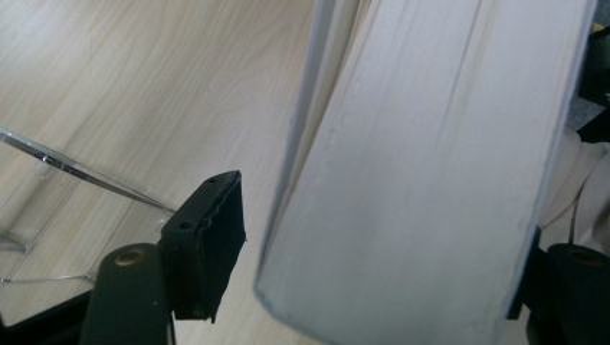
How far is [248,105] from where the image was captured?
1.011 feet

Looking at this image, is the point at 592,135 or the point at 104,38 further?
the point at 592,135

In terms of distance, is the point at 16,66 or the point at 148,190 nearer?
the point at 148,190

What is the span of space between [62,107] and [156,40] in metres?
0.110

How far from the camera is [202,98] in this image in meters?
0.307

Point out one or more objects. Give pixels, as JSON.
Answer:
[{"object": "white page block", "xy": [417, 178]}]

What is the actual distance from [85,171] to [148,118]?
7.3 cm

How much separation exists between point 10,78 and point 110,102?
0.100 m

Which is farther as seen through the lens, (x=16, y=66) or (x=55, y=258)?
(x=16, y=66)

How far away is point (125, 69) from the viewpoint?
0.311 metres

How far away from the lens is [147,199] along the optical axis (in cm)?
27.8

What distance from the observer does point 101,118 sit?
0.296 m

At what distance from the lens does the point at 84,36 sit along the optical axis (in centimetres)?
31.9

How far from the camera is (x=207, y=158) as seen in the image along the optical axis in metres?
0.291

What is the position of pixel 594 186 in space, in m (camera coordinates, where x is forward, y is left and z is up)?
(0.340, -0.318, -0.015)

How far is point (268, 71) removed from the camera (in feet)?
1.050

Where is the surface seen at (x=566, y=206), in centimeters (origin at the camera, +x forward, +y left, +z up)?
(34.3, -28.9, -3.7)

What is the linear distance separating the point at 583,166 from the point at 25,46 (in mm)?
614
